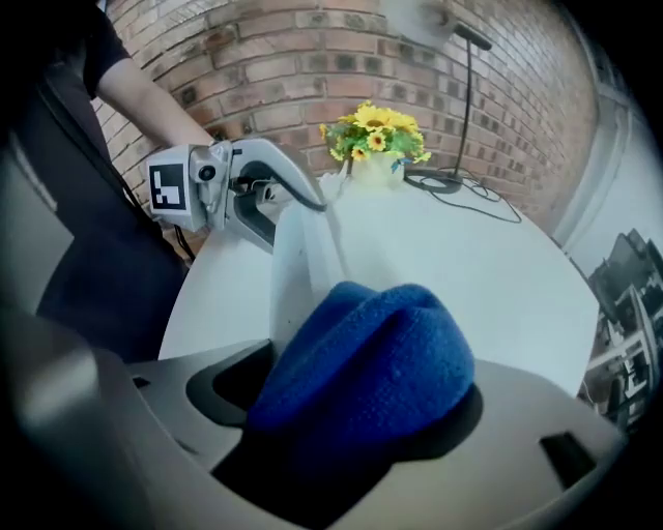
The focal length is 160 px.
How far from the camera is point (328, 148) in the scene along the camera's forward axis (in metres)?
0.351

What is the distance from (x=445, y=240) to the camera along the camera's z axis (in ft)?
0.644

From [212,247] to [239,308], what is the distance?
14.0 cm

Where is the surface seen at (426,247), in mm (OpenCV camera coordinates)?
(128, -21, 187)

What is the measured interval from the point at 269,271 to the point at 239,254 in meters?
0.065

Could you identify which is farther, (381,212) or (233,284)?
(381,212)

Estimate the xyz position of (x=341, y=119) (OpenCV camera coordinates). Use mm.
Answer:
(26, -308, 264)

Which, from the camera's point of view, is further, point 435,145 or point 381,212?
point 435,145

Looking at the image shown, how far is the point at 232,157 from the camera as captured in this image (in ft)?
0.411

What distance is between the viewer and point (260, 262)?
0.187m

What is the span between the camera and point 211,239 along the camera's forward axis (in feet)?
0.765

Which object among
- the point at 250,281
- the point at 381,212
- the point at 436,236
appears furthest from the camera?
the point at 381,212

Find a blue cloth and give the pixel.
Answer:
[374,352]

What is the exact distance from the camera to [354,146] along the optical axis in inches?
10.13

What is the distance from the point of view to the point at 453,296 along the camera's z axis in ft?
0.450

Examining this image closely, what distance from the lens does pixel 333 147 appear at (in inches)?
13.82

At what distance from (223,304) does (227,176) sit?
0.137m

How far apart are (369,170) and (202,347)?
0.401 meters
